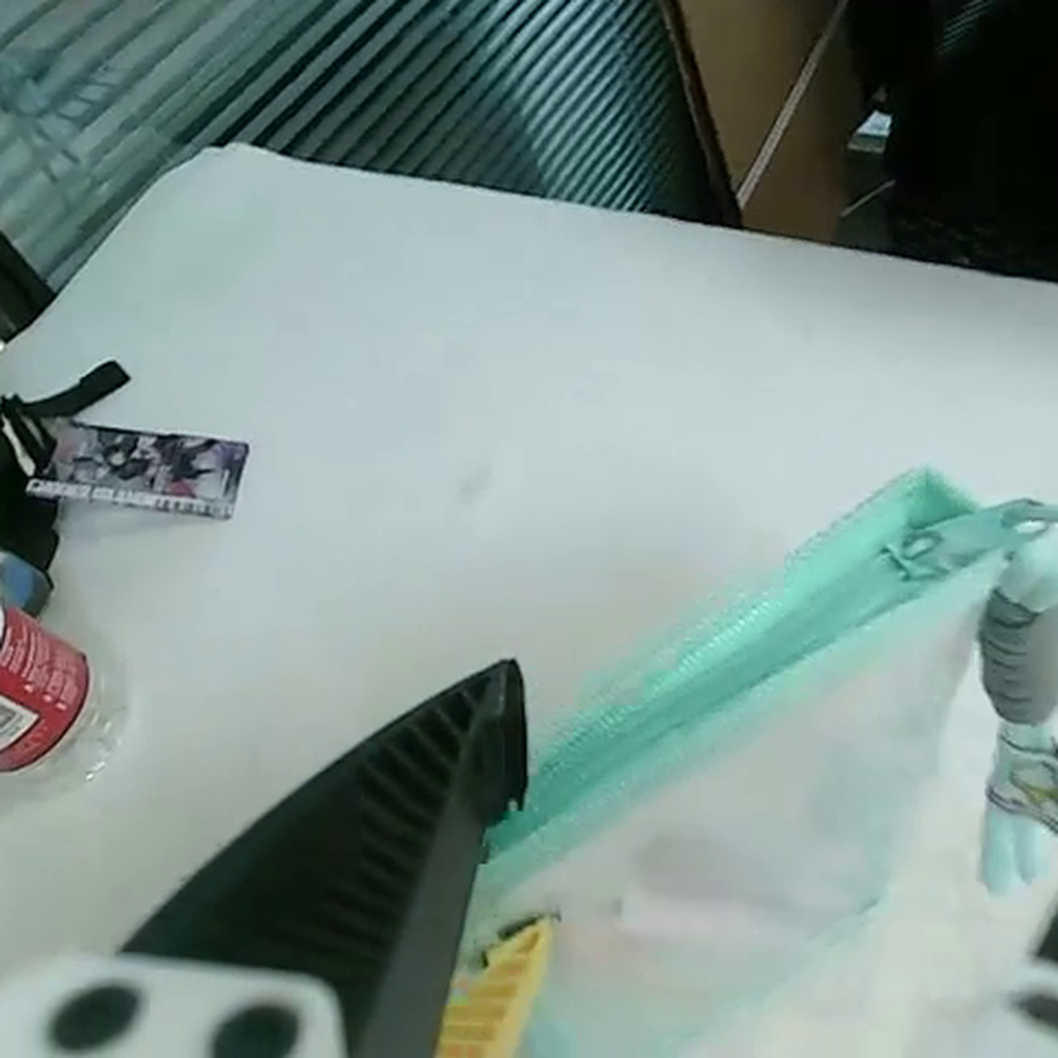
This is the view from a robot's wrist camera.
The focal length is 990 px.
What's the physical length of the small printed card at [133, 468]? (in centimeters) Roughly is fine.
11
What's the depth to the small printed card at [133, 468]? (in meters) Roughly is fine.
0.54
